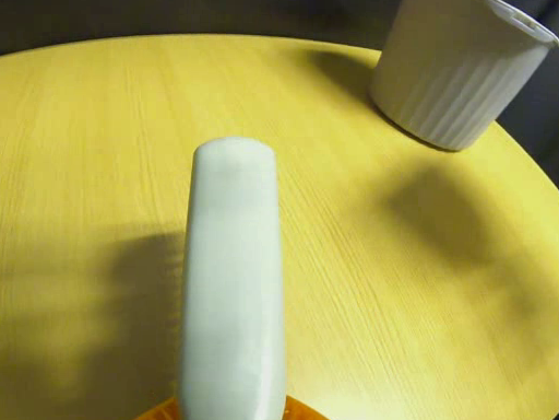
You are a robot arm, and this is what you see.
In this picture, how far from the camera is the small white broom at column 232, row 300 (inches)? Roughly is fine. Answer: It's roughly 4 in from the lens.
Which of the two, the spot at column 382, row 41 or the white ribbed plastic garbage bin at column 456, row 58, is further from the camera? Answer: The spot at column 382, row 41, by depth.
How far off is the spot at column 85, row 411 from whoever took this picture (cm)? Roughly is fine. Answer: Looks like 14 cm.
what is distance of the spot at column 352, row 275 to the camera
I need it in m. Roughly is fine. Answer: The spot at column 352, row 275 sits about 0.26 m away.
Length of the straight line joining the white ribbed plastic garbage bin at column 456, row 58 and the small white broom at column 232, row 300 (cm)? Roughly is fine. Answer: About 37 cm.
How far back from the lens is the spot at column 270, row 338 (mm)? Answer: It's roughly 104 mm from the lens.
